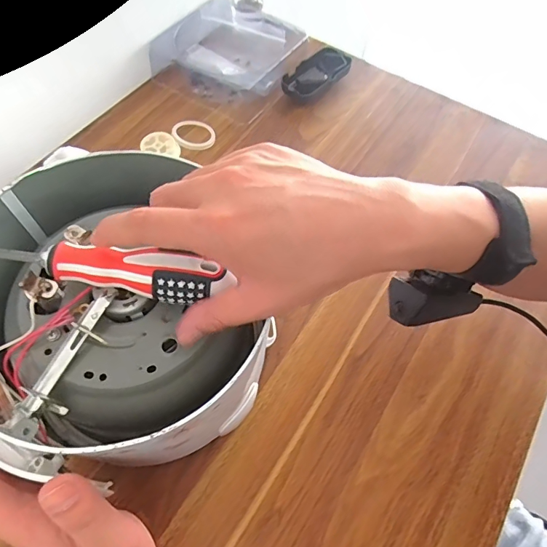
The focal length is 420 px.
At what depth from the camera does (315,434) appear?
371mm

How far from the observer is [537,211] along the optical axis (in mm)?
283

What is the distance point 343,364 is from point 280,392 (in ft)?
0.22

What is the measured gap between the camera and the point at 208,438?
0.34 meters

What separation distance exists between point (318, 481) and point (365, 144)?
1.373 ft

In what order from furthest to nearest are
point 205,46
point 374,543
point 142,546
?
point 205,46 > point 374,543 > point 142,546

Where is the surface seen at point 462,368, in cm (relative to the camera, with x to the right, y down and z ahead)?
(18.4, 9.2, 40.7)

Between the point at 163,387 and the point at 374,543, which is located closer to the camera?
the point at 163,387

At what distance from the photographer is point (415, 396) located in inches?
15.33

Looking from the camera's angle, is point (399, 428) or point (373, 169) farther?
point (373, 169)

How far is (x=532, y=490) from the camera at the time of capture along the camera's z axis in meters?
0.50

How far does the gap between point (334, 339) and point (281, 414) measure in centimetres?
8.9

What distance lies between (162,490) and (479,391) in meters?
0.30

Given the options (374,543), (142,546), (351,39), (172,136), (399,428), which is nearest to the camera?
(142,546)

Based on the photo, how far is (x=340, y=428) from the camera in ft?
1.23

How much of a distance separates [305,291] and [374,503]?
0.719 feet

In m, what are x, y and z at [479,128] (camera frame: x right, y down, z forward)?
(0.290, -0.204, 0.589)

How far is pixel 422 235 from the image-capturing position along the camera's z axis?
9.13 inches

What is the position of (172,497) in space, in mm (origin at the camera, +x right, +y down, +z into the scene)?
(-82, 182, 341)

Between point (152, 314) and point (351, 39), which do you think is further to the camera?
point (351, 39)

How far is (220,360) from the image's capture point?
0.919 feet

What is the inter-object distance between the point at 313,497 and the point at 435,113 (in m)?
0.52

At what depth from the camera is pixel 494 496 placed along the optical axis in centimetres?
35.1
